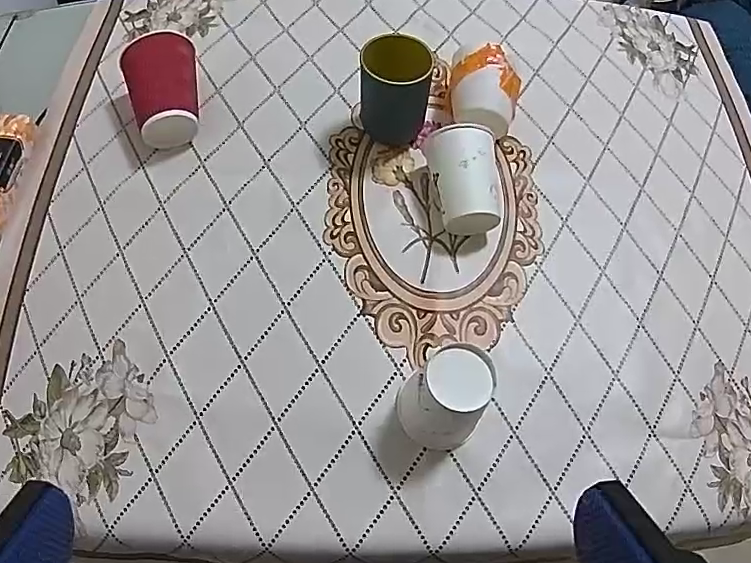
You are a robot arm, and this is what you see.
Measuring in pixels up from the bottom edge of the photo, is the white cup at pixel x=447, y=397 at a greater height than the dark cup at pixel x=397, y=89?
(A) no
(B) yes
=> A
Keeping the dark cup at pixel x=397, y=89 visible while masking the red cup at pixel x=162, y=89, from which side of the image should a card slide in: right or left?
(A) right
(B) left
=> B
Sorting the red cup at pixel x=162, y=89 and the orange-and-white cup at pixel x=484, y=84 by pixel x in ascending order, which comes first, the orange-and-white cup at pixel x=484, y=84 or the red cup at pixel x=162, y=89?
(A) the orange-and-white cup
(B) the red cup
=> B
